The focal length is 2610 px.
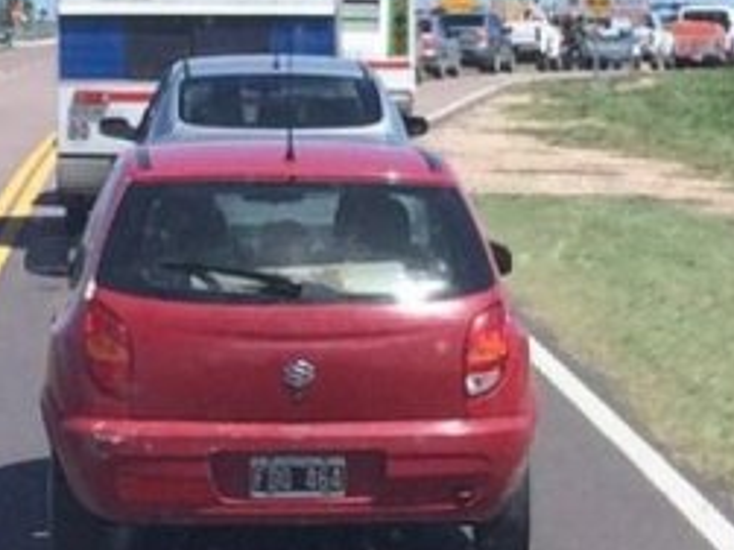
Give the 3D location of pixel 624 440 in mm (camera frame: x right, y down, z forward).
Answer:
(1182, 759, 12005)

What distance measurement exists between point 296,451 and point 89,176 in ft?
42.4

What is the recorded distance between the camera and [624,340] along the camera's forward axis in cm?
1552

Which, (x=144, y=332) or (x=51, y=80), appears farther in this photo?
(x=51, y=80)

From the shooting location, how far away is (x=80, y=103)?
71.1ft

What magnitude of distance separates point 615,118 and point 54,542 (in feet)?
110

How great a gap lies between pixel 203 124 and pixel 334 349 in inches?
305

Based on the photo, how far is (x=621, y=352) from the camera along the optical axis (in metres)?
15.1

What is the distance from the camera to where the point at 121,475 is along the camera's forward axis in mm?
8703

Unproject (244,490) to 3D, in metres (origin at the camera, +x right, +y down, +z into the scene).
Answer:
(-0.41, 0.72, 8.78)

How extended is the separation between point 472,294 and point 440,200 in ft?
1.35

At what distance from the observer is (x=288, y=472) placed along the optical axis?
8768mm

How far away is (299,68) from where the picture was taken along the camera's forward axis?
675 inches

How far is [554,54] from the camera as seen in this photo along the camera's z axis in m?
71.5

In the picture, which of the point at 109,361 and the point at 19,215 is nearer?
the point at 109,361

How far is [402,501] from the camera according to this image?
8.87m

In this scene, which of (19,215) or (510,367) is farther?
(19,215)

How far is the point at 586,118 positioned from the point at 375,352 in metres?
34.2

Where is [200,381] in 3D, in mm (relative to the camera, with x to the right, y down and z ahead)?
(-556, 356, 8710)

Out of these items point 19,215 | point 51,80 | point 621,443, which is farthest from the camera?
point 51,80

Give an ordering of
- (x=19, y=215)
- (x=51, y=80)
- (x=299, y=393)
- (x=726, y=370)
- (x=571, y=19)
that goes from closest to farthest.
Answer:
(x=299, y=393) < (x=726, y=370) < (x=19, y=215) < (x=51, y=80) < (x=571, y=19)

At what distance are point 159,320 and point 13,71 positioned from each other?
59938mm

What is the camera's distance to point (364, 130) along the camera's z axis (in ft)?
54.7
